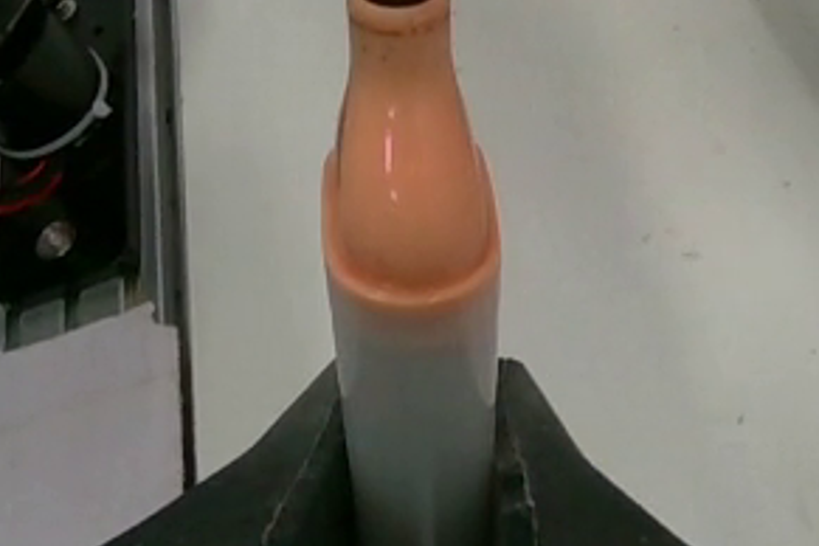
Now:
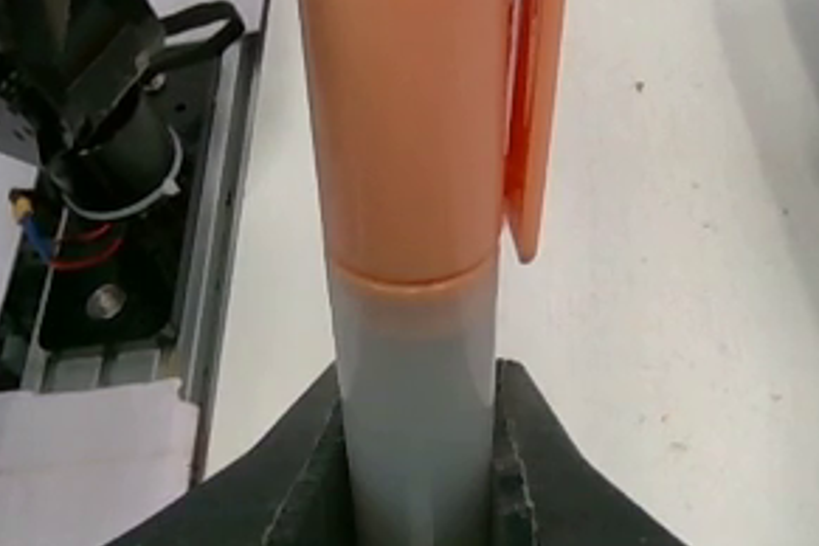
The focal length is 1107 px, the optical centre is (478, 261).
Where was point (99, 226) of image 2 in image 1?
[35, 165]
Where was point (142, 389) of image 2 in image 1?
[112, 323]
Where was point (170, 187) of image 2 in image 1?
[101, 108]
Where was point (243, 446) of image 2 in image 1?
[230, 355]
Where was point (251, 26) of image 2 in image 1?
out of view
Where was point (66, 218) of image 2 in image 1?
out of view
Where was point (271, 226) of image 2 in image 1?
[218, 129]
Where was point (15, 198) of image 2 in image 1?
out of view
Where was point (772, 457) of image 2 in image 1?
[793, 245]
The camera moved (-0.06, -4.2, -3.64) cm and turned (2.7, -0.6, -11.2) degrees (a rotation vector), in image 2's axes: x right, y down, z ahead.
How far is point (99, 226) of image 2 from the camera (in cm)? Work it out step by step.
In image 1: (35, 165)
Lens distortion: small
Without the rotation = (35, 165) rotated by (-2.7, 0.6, 11.2) degrees = (72, 135)
Shift in y = 135 − 226 = -91 px
Pixels from centre = 135 − 261 = -126 px
Depth = (focal length × move down − pixels from centre × move ahead) ÷ shift = (1107 × (-4.2) − (-126) × (-3.64)) ÷ (-91) = (-4649.4 − 458.64) ÷ (-91) = -5108.04 ÷ (-91) = 56.1 cm
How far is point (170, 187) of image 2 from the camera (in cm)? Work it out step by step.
In image 1: (101, 108)
Lens distortion: small
Without the rotation = (101, 108) rotated by (-2.7, 0.6, 11.2) degrees = (148, 93)
Shift in y = 93 − 187 = -94 px
Pixels from centre = 93 − 261 = -168 px
Depth = (focal length × move down − pixels from centre × move ahead) ÷ shift = (1107 × (-4.2) − (-168) × (-3.64)) ÷ (-94) = (-4649.4 − 611.52) ÷ (-94) = -5260.92 ÷ (-94) = 56.0 cm
